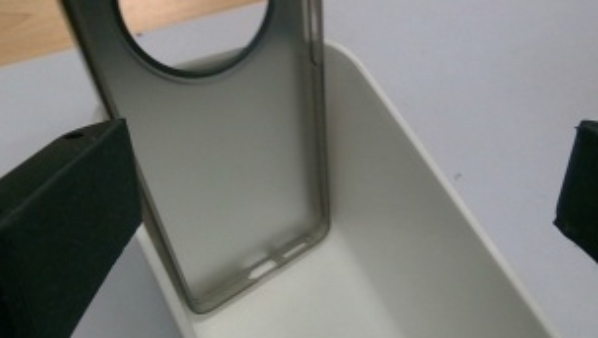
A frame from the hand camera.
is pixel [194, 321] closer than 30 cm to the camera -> yes
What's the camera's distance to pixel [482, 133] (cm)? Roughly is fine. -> I'd say 28 cm.
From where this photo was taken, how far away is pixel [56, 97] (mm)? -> Close to 243 mm.
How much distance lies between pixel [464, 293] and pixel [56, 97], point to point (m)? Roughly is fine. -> Around 0.23 m.
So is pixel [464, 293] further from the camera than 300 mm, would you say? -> no
